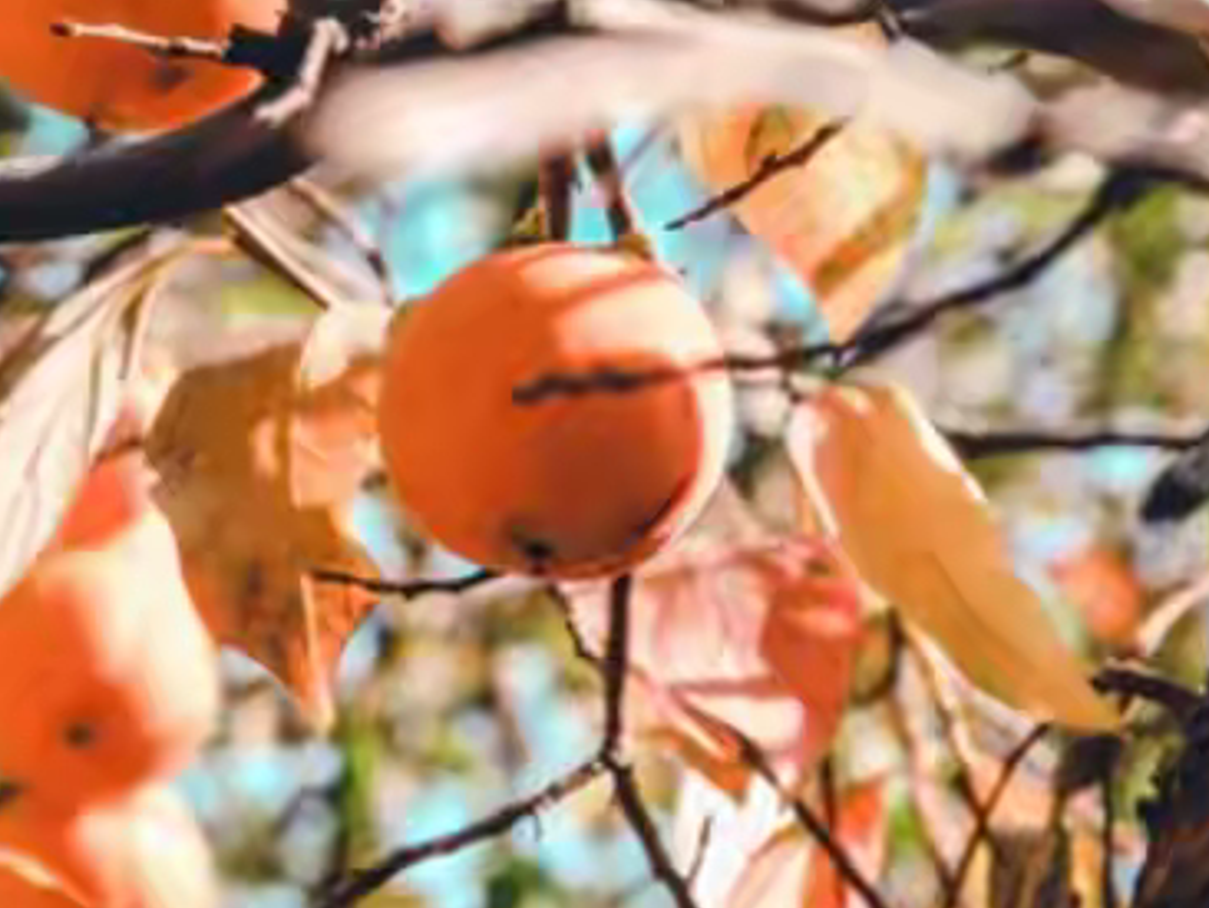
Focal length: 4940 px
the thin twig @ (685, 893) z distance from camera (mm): 945
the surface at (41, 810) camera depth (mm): 1178
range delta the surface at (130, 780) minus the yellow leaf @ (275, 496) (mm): 224
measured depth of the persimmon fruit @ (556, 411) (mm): 844
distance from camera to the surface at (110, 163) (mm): 784
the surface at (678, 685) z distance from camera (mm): 939
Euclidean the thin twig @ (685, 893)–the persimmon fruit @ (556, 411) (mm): 138
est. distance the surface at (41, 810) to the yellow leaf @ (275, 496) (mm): 254
